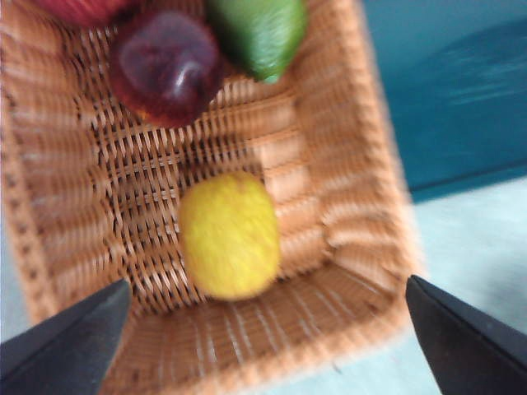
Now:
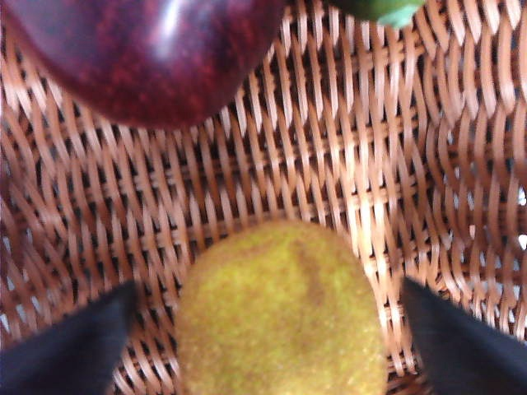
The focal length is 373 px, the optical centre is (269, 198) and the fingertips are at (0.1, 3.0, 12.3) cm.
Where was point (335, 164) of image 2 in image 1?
[255, 153]
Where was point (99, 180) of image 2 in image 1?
[131, 162]
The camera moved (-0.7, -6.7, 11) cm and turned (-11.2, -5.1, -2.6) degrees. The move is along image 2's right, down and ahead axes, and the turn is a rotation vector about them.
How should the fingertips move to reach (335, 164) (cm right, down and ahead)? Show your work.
Same point in image 1: (255, 153)
Lens distortion: small
Corrected for the turn = (255, 153) rotated by (11.2, 5.1, 2.6) degrees = (292, 76)
Parallax in y = 76 - 164 = -88 px
Pixels from centre = 76 - 198 = -122 px
Depth = (focal length * move down - pixels from centre * move ahead) / parallax = (373 * (-6.7) - (-122) * 11) / (-88) = (-2499.1 - (-1342)) / (-88) = -1157.1 / (-88) = 13.1 cm
Right of the camera = (x - centre x) * depth / focal length = (335 - 269) * 13.1 / 373 = 2.3 cm
Down from the camera = (y - centre y) * depth / focal length = (164 - 198) * 13.1 / 373 = -1.2 cm
Offset = (right, down, depth) - fingertips = (2.3, -1.2, 13.1) - (0.1, 3.0, 12.3) = (2.2, -4.2, 0.8) cm
Between the fingers? no
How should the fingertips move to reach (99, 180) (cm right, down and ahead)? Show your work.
Same point in image 1: (131, 162)
Lens distortion: small
Corrected for the turn = (131, 162) rotated by (11.2, 5.1, 2.6) degrees = (166, 82)
Parallax in y = 82 - 180 = -98 px
Pixels from centre = 82 - 198 = -116 px
Depth = (focal length * move down - pixels from centre * move ahead) / parallax = (373 * (-6.7) - (-116) * 11) / (-98) = (-2499.1 - (-1276)) / (-98) = -1223.1 / (-98) = 12.5 cm
Right of the camera = (x - centre x) * depth / focal length = (99 - 269) * 12.5 / 373 = -5.7 cm
Down from the camera = (y - centre y) * depth / focal length = (180 - 198) * 12.5 / 373 = -0.6 cm
Offset = (right, down, depth) - fingertips = (-5.7, -0.6, 12.5) - (0.1, 3.0, 12.3) = (-5.8, -3.6, 0.2) cm
Between the fingers? no
